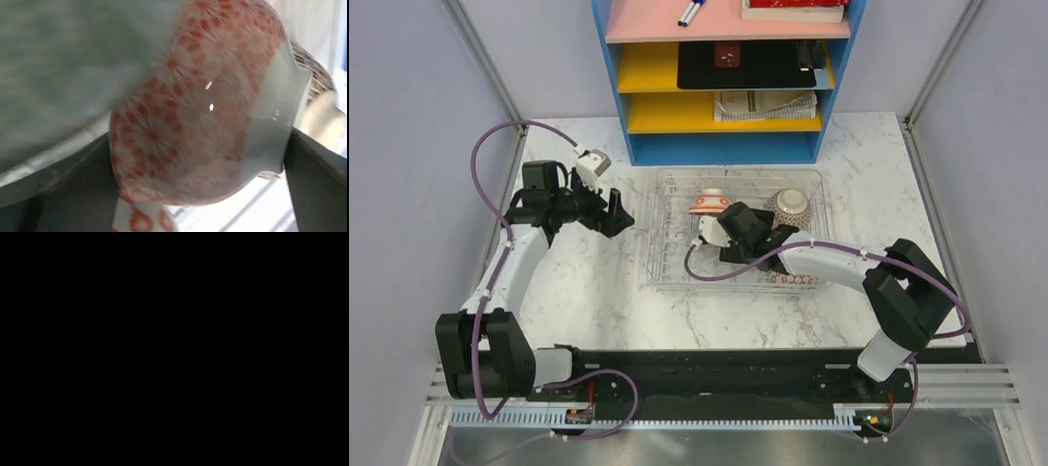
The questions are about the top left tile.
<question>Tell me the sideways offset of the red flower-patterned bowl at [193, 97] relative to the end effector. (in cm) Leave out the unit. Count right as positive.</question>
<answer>-0.3</answer>
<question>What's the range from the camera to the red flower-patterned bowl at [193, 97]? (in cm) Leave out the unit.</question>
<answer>10.3</answer>
